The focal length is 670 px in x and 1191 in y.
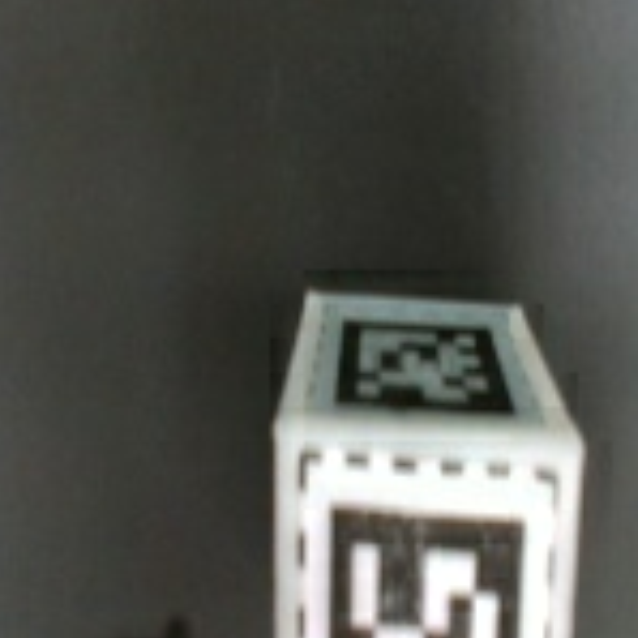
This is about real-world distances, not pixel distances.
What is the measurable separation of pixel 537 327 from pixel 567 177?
0.013 metres

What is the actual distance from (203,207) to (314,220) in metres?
0.016

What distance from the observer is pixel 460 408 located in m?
0.070

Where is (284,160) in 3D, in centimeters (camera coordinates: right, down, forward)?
(-0.5, -1.2, 9.5)

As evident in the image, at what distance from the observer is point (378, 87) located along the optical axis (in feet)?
0.303

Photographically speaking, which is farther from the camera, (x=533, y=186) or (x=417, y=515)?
(x=533, y=186)

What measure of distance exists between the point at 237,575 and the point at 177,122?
39 mm

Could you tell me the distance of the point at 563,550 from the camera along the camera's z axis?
0.066 metres

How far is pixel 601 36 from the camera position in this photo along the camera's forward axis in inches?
3.50

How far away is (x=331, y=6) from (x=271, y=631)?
2.12 inches

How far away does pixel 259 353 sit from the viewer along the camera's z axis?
0.326ft

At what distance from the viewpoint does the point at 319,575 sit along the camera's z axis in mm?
69

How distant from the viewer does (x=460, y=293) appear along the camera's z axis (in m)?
0.096

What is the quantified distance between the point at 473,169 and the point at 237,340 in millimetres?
36

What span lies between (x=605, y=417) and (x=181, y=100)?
66 mm

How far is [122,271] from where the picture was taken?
99mm

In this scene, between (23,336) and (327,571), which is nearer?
(327,571)

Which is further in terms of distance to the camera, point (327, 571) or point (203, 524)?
point (203, 524)

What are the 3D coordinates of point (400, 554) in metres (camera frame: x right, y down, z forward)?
(0.008, 0.013, 0.068)

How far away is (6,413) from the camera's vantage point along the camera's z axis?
104mm

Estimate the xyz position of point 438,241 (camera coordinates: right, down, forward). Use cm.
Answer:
(1.7, -0.6, 9.5)
